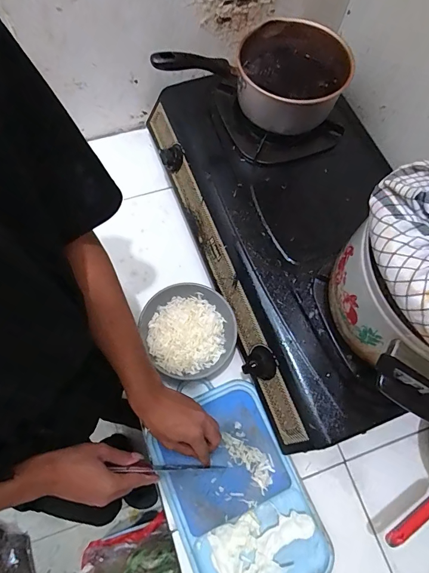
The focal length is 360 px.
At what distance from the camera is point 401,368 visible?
1.251ft

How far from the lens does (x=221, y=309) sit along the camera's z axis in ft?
2.048

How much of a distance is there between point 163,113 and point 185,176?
14.5 cm

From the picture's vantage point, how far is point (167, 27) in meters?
0.610

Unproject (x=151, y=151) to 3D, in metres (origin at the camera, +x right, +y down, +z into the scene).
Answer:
(-0.138, -0.297, 0.781)

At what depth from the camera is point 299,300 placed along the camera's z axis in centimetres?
56.4

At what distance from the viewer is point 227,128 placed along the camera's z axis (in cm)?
66.0

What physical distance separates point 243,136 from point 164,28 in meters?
0.222

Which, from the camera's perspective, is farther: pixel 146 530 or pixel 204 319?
pixel 146 530

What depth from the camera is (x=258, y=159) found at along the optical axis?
2.118 ft

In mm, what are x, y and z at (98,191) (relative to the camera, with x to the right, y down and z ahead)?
(-125, -102, 381)

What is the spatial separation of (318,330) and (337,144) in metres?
0.353

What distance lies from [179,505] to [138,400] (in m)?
0.189

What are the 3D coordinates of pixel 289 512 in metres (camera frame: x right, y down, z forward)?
(0.113, 0.339, 0.541)

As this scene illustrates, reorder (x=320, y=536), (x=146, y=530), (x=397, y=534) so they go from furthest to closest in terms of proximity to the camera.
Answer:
(x=146, y=530), (x=320, y=536), (x=397, y=534)

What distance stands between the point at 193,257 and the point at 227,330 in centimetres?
16.9

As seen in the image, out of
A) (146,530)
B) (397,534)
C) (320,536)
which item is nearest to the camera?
(397,534)

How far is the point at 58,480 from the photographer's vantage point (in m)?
0.436

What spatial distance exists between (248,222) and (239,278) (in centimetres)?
9.5

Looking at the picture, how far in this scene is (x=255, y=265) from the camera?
0.579 m

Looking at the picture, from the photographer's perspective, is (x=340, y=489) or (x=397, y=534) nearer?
(x=397, y=534)

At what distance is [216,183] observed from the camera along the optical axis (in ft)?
2.073

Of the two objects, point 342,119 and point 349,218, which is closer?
point 349,218
